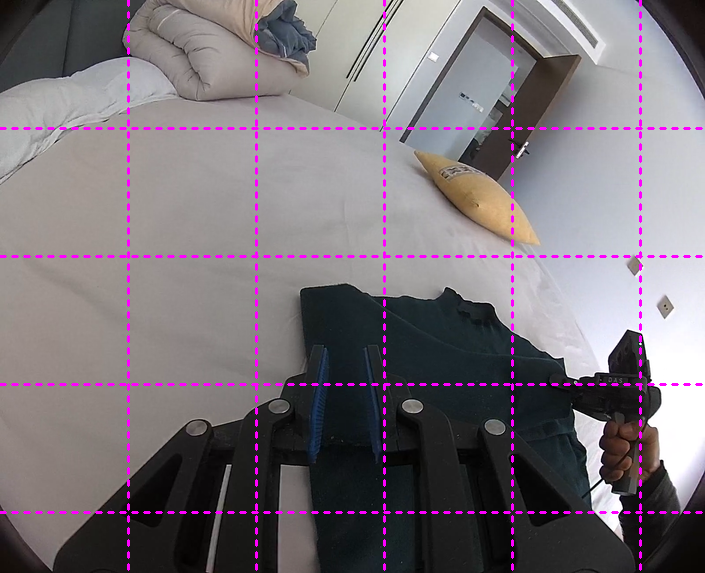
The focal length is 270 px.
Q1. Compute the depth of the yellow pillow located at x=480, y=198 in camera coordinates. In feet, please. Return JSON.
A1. {"answer_ft": 2.6}

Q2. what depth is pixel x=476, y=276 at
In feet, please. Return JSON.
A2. {"answer_ft": 1.9}

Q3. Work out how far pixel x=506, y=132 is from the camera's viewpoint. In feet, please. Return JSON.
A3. {"answer_ft": 7.2}

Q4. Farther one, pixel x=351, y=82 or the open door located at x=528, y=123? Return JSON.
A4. {"answer": "open door located at x=528, y=123"}

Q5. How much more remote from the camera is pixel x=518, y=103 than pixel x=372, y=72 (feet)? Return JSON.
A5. {"answer_ft": 1.3}

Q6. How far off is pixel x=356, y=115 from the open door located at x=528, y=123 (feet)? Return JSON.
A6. {"answer_ft": 6.0}

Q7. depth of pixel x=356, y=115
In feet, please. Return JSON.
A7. {"answer_ft": 6.0}

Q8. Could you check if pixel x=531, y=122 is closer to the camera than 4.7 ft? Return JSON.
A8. {"answer": false}

